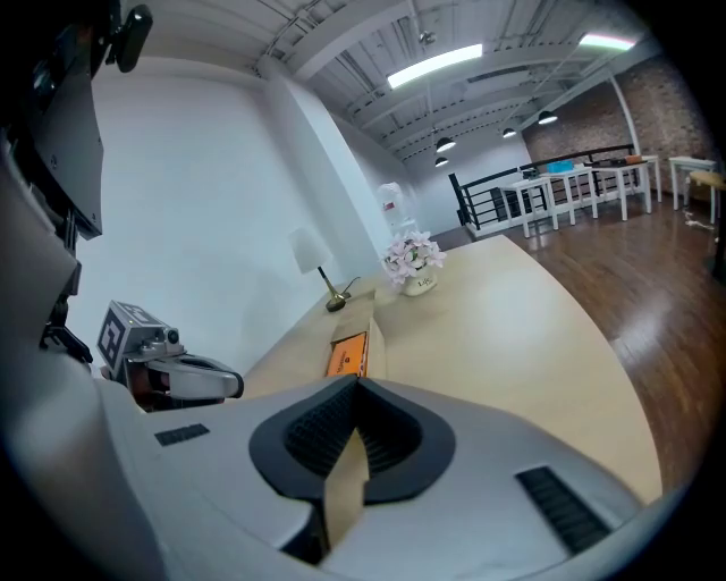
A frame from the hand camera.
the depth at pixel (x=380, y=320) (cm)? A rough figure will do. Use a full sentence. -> The z-distance from the camera to pixel (x=380, y=320) is 52 cm.
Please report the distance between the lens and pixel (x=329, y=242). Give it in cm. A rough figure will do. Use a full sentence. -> Seen from the camera, pixel (x=329, y=242) lies at a depth of 124 cm.
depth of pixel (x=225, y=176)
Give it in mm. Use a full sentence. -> Relative to the camera, pixel (x=225, y=176) sits at a depth of 638 mm.
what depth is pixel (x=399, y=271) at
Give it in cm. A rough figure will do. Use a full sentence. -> The distance from the camera to pixel (x=399, y=271) is 47 cm.
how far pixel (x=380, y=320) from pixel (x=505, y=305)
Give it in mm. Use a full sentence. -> Pixel (x=380, y=320) and pixel (x=505, y=305) are 338 mm apart.
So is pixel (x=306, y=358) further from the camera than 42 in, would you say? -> No
